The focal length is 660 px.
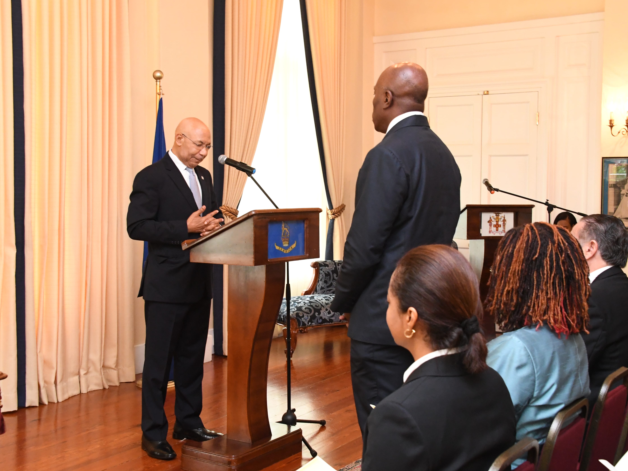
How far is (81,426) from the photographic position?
4.20 meters

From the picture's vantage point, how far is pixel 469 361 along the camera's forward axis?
146cm

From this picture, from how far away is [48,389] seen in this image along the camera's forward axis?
4.69 metres

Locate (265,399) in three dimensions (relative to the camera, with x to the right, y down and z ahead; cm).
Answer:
(-25, 87, 350)

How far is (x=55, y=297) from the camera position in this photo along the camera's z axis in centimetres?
474

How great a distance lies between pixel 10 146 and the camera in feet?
14.5

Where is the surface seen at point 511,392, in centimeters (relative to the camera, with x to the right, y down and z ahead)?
(54, 43, 181)

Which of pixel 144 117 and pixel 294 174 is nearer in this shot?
pixel 144 117

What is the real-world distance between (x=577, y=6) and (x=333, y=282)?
14.4 feet

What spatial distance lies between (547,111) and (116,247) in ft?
17.7

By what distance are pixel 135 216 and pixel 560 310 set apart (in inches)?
96.3

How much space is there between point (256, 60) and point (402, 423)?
228 inches

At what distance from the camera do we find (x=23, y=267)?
15.0 feet

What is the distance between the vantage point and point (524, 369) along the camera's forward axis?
5.98 feet

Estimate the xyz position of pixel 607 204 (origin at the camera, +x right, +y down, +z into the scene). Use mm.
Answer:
(3349, -350, 7421)

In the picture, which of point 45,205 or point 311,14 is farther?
point 311,14

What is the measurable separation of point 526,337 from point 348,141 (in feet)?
23.1

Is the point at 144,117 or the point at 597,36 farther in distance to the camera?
the point at 597,36

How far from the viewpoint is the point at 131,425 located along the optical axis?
13.9 ft

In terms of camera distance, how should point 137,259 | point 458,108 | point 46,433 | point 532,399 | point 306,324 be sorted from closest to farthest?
point 532,399 < point 46,433 < point 137,259 < point 306,324 < point 458,108

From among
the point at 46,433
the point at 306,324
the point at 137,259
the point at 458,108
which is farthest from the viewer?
the point at 458,108

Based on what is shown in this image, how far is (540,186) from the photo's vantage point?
799 cm

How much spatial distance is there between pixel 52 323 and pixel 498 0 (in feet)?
21.3
